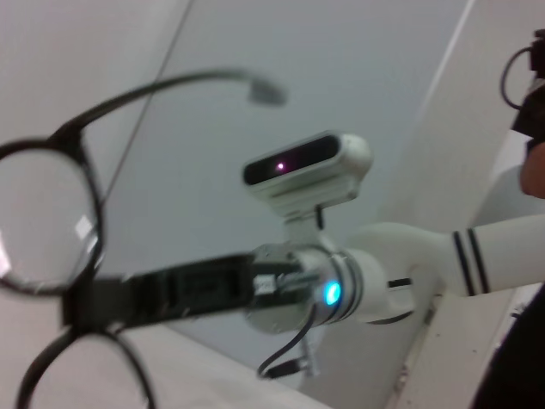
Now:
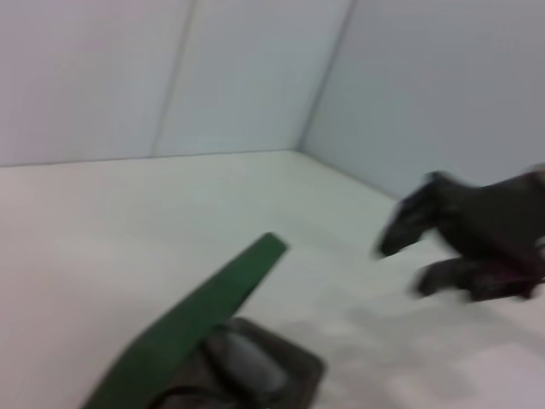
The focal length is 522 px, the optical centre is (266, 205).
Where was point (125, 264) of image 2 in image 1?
out of view
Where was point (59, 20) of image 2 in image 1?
out of view
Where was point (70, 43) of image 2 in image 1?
out of view
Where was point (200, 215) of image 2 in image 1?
out of view
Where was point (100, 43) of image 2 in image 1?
out of view
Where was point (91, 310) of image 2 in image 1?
out of view
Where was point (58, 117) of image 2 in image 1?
out of view
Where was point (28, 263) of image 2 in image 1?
out of view
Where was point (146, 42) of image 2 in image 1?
out of view
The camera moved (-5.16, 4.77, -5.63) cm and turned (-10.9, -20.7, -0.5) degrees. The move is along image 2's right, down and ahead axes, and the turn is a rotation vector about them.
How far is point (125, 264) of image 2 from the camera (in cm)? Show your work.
Match in image 1: out of view, so can't triangulate
Depth ~ 37.6 cm
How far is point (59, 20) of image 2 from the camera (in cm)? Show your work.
Match in image 1: out of view, so can't triangulate
Depth ~ 41.5 cm
